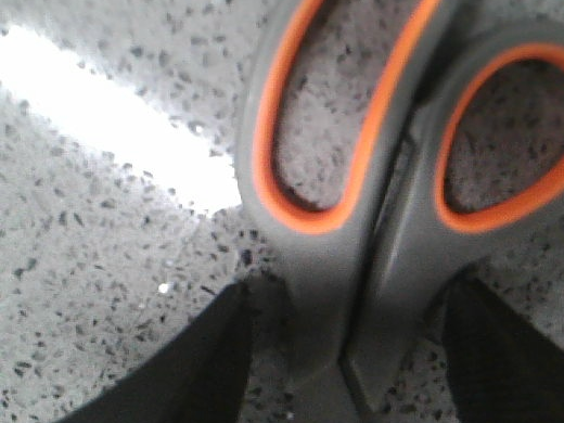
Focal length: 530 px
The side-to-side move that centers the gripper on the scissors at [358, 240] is 0.1 centimeters to the right.
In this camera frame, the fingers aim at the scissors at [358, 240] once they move up.
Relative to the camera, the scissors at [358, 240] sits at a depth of 11.4 centimeters.
